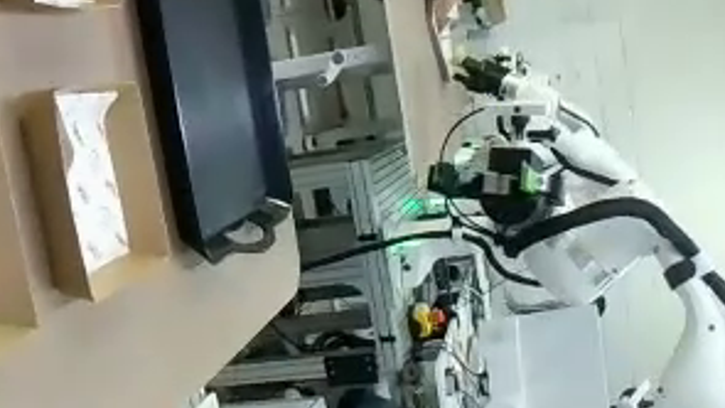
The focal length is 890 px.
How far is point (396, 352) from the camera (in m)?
2.463
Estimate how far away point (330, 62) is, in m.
2.618
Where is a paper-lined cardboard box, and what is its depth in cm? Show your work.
Location: (114, 227)
Edge pixels: (79, 88), (115, 289)
Span in pixels = √((115 - 79)² + (289 - 88)²) = 204 px
Actual span ≈ 14.9 cm
Distance from the camera = focal length · actual span / span in pixels = 890 · 14.9 / 204 = 65.0 cm
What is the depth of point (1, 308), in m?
0.504
